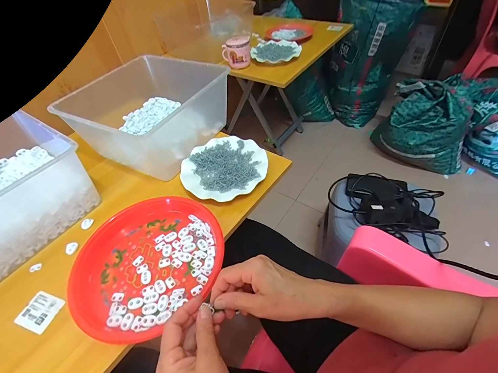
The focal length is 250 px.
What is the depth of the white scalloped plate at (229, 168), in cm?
54.7
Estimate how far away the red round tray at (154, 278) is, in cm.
42.3
